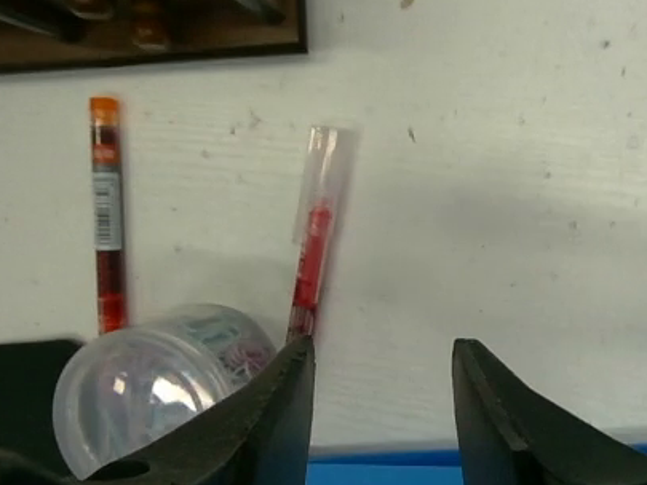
How far is pixel [590, 421] from where the picture was taken (m)? No need to be exact.
0.22 m
How far is pixel [408, 297] from me, looking through this camera (m)? No need to be exact.
0.23 m
Pixel [179, 412]: less than 0.11 m from camera?
No
Give me the range from the camera to pixel [131, 64]. Measure in m. No need to be exact.
0.24 m
Range to pixel [155, 58] (m)? No need to be exact.
0.23 m
